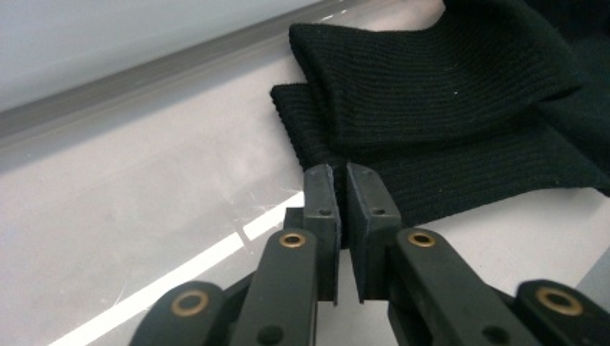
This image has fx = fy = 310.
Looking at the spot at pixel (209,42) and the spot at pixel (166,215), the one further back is the spot at pixel (209,42).
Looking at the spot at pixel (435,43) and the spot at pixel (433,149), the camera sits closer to the spot at pixel (433,149).
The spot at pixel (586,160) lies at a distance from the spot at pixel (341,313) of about 114 mm.
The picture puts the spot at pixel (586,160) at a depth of 123 mm.
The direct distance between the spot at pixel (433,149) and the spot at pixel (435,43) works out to 70 mm.
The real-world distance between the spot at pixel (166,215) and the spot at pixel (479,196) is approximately 109 mm.
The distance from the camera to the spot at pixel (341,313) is 103 mm.
